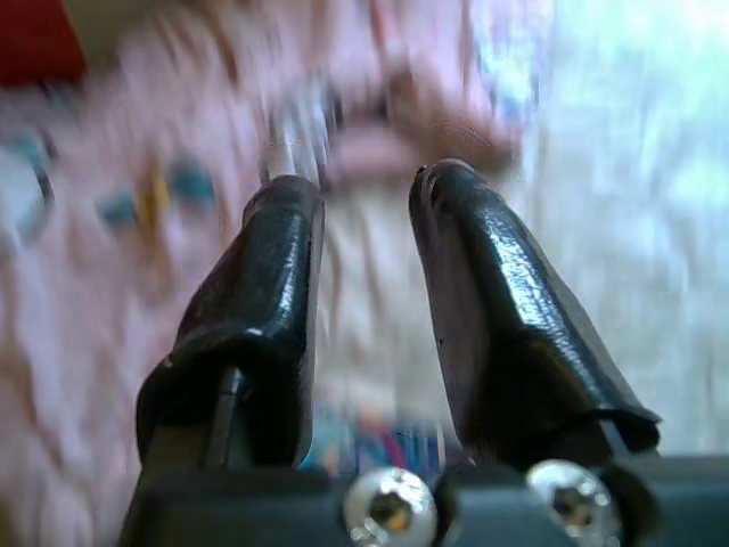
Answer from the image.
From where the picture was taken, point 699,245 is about 17.5 in away.
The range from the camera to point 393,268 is 17.8 in.
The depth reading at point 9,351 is 15.4 in.
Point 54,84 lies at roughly 30.5 in from the camera.
